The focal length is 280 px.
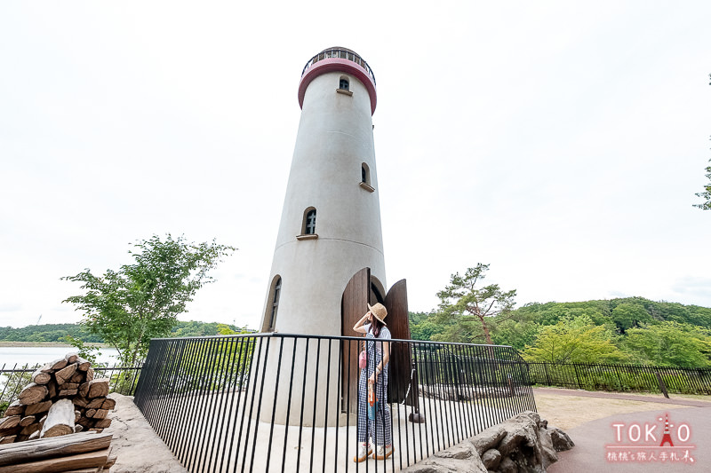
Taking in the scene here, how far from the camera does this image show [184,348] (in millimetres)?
4285

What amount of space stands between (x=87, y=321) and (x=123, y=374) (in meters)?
2.44

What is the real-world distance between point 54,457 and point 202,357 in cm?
155

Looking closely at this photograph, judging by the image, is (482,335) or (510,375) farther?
(482,335)

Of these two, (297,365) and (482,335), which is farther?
(482,335)

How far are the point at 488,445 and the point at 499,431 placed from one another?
22.5 inches

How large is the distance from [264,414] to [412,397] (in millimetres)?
3273

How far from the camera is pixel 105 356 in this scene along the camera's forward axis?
35.9ft

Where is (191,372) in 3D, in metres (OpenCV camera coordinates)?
(-2.27, 1.89, 3.93)

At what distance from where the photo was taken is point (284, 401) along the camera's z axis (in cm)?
592

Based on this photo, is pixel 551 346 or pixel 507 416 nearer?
pixel 507 416

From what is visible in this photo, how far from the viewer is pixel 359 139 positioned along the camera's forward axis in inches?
349

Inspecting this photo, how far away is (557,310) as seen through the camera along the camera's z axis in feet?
157

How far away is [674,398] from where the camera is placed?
47.4 ft

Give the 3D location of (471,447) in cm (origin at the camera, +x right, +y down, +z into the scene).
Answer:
(170, 310, 415)

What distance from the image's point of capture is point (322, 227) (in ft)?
24.0

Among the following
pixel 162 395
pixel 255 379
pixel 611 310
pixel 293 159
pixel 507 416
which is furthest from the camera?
pixel 611 310

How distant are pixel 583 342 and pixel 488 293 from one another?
6.90 metres

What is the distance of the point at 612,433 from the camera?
7688 mm

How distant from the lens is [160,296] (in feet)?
39.0

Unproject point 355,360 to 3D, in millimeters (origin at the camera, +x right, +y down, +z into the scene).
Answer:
(-9, 2639, 6004)

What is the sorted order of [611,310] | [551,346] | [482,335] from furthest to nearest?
[611,310], [482,335], [551,346]

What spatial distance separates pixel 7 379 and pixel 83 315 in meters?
2.44
